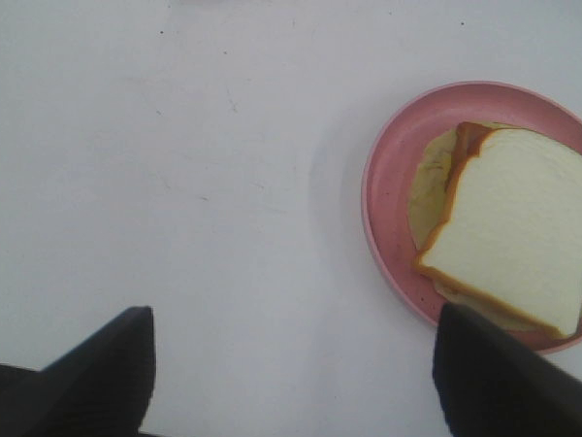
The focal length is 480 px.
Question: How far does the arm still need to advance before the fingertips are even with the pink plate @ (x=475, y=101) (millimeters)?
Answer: 295

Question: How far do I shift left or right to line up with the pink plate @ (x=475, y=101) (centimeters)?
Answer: right 15.1

